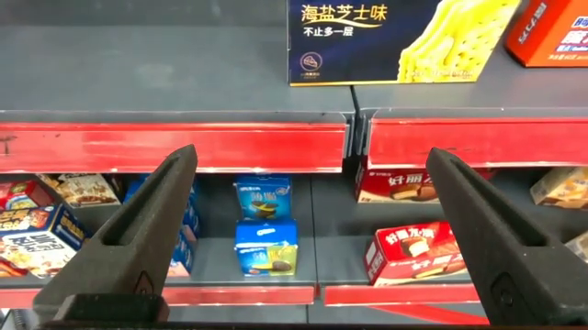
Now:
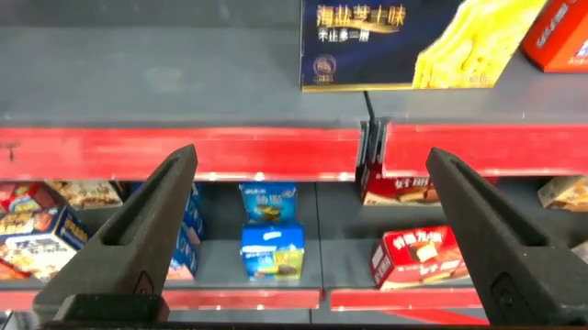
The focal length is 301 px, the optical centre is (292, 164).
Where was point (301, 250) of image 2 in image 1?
[295, 246]
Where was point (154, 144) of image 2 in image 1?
[148, 137]
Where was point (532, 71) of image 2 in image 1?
[513, 66]
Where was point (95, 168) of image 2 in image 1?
[88, 161]
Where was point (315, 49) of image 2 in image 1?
[301, 44]
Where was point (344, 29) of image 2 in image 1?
[328, 25]
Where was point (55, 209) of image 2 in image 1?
[52, 207]
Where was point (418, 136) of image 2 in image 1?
[402, 128]
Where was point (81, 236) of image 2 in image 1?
[77, 234]
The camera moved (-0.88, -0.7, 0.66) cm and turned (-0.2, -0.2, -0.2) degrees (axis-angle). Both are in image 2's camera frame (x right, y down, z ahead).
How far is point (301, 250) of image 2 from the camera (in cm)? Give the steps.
Match in image 1: (295, 246)
Lens distortion: small
Corrected for the turn = (295, 246) rotated by (0.2, 0.2, 0.2) degrees = (296, 245)
Shift in x = 296 - 301 = -5 px, too small to triangulate
Depth ≈ 45.8 cm
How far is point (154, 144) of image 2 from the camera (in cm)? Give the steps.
Match in image 1: (148, 137)
Lens distortion: small
Corrected for the turn = (148, 137) rotated by (0.2, 0.2, 0.2) degrees = (149, 135)
Shift in y = 135 - 144 = -9 px, too small to triangulate
Depth ≈ 22.6 cm
